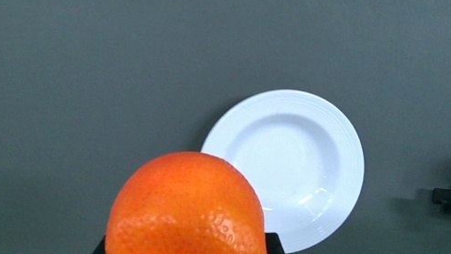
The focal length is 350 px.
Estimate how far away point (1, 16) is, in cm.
41.5
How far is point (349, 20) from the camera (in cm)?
46.1
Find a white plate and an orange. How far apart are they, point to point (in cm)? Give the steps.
White plate: at (291, 143), depth ≈ 47.5 cm
Orange: at (186, 248), depth ≈ 12.3 cm
Difference in the image plane ≈ 11.6 cm
Depth difference = 47.5 - 12.3 = 35.2 cm
Total distance = √(difference in the image plane² + depth difference²) = √(11.6² + 35.2²) = 37.1 cm
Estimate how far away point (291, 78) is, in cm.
46.7
